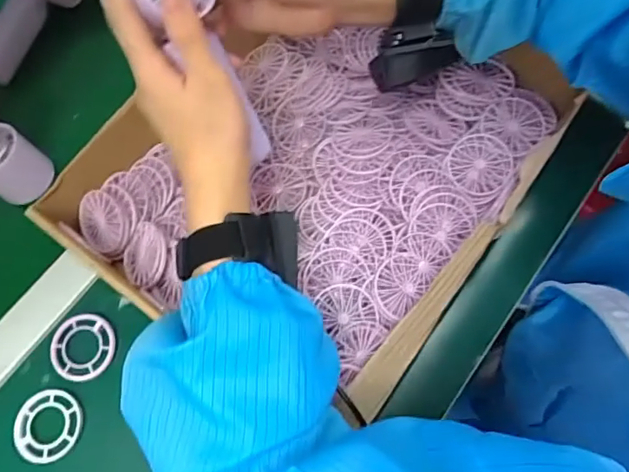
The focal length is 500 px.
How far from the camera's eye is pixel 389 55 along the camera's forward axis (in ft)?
1.199

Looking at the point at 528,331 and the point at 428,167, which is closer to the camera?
the point at 528,331

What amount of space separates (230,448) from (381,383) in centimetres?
12.4

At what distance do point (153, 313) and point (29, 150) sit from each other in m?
0.226

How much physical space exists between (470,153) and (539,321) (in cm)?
14.4

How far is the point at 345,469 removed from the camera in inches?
9.64

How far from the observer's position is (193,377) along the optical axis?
0.828ft

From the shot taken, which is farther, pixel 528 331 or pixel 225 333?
pixel 528 331

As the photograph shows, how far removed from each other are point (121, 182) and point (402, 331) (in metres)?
0.269

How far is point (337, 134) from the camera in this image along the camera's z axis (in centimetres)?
42.6

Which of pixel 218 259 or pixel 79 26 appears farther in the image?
pixel 79 26

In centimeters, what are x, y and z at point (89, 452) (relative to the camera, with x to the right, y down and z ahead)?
(-17.4, 16.7, 38.5)

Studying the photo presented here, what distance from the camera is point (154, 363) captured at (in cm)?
27.2

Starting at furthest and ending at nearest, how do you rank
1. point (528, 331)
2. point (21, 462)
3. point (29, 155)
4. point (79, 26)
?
point (79, 26) → point (29, 155) → point (21, 462) → point (528, 331)

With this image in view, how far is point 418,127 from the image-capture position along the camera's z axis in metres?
0.423

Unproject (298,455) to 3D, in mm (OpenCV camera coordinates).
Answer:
(-8, 111, 252)

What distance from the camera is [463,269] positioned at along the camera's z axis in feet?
1.145

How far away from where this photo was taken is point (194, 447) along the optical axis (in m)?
0.253

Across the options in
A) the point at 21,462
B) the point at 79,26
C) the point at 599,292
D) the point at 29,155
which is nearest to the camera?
the point at 599,292

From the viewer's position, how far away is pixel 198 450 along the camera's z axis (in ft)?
0.826

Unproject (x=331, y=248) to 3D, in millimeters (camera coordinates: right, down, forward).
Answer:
(13, 10, 382)

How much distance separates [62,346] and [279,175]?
232 mm

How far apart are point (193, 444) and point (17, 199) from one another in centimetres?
32.4
